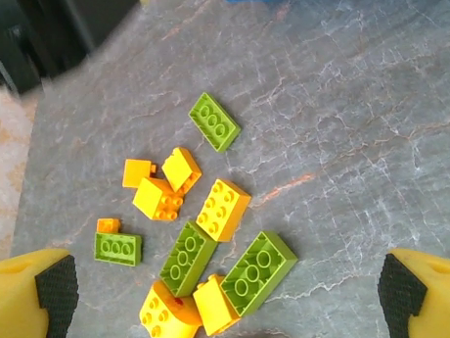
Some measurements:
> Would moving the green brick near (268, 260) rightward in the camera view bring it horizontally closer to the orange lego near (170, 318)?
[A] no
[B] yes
A
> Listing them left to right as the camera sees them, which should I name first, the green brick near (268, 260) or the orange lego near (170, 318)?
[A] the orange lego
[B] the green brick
A
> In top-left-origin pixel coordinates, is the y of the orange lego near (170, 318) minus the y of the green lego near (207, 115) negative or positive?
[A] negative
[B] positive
B
